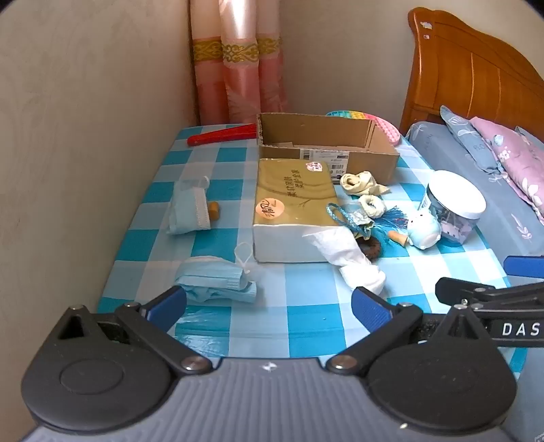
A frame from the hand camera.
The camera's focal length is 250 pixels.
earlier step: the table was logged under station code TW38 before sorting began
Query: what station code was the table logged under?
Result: the table was logged under station code TW38.
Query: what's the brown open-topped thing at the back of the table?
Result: a cardboard box
Query: Check if the spot at pixel x=214, y=206 is closer to camera than the blue-checked tablecloth at pixel x=306, y=299. Reply YES or NO.
Result: NO
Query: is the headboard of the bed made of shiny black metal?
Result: no, the headboard is brown and looks like wood.
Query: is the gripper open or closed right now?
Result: it's open, with its two jaws spread apart.
